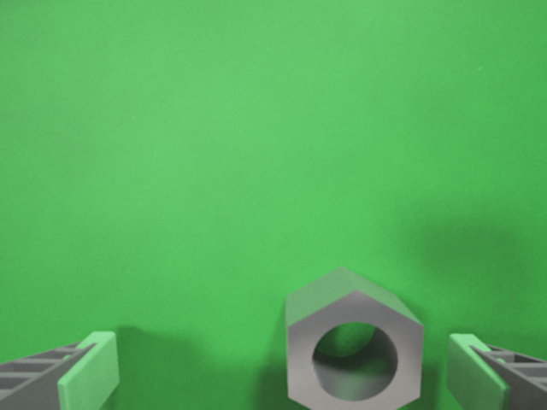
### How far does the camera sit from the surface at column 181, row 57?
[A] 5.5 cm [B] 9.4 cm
[B]

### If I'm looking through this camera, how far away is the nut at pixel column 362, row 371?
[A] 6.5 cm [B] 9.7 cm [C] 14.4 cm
[B]

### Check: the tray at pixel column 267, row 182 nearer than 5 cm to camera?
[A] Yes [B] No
[B]

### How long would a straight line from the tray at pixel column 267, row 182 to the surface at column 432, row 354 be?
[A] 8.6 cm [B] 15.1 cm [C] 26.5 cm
[A]

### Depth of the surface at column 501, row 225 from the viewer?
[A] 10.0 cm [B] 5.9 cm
[A]

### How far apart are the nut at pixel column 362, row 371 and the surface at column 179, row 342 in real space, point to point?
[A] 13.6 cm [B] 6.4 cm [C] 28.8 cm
[B]

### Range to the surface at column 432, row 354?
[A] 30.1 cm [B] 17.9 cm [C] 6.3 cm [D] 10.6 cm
[D]

